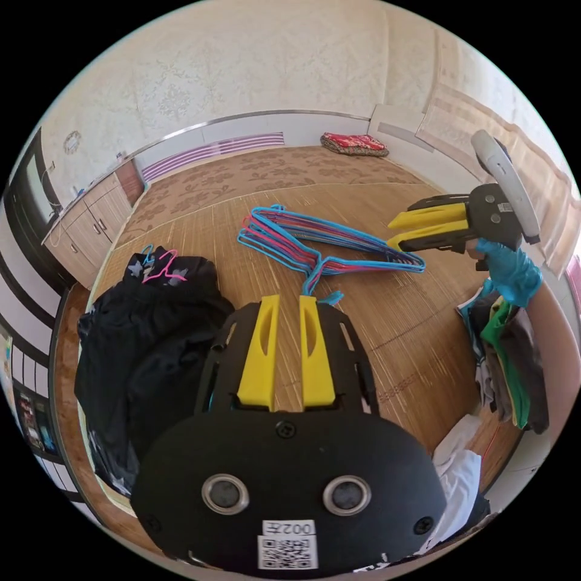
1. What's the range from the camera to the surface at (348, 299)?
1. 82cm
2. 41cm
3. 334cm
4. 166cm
2.
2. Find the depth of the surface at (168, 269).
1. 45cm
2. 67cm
1.
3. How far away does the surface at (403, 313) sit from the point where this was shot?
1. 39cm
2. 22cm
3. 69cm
1.
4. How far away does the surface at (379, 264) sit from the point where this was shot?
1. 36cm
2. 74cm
1.
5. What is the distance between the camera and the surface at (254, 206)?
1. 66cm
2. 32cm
1.
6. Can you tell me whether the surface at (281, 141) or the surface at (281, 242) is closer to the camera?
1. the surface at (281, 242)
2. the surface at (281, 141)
1.
